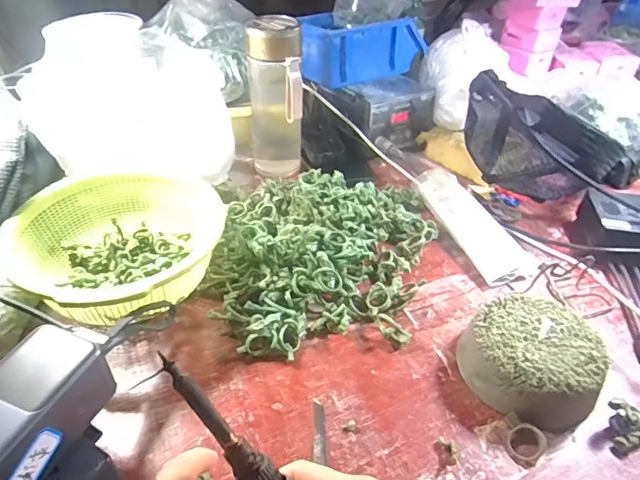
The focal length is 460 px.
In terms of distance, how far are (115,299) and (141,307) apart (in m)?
0.03

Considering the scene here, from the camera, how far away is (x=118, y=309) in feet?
1.27

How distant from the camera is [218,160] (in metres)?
0.58

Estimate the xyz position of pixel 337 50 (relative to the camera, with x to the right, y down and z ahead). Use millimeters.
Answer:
(23, -257, 633)

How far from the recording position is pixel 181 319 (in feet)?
1.45

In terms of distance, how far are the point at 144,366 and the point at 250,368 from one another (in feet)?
0.30

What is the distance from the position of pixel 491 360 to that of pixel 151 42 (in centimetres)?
51.5

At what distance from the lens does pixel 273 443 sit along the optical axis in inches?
13.81

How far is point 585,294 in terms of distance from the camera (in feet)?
1.58

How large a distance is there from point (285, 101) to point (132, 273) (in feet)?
0.92

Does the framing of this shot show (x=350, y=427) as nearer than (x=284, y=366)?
Yes

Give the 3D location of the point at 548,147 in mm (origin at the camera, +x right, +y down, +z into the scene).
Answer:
(235, -95, 488)

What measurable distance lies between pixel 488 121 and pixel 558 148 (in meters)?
0.12

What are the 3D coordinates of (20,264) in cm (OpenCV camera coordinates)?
(-26.0, 2.1, 39.1)

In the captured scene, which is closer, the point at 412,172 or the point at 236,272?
the point at 236,272

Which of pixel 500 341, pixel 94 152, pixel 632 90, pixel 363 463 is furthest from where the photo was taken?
pixel 632 90

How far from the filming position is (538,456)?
0.35 meters

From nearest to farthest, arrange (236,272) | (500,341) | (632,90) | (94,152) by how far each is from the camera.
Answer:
(500,341), (236,272), (94,152), (632,90)

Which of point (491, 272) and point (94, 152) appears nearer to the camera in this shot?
point (491, 272)

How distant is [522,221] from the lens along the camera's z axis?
22.97 inches

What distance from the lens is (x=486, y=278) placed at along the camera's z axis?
496mm

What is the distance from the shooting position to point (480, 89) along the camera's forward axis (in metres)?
0.55

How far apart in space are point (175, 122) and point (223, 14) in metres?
0.22
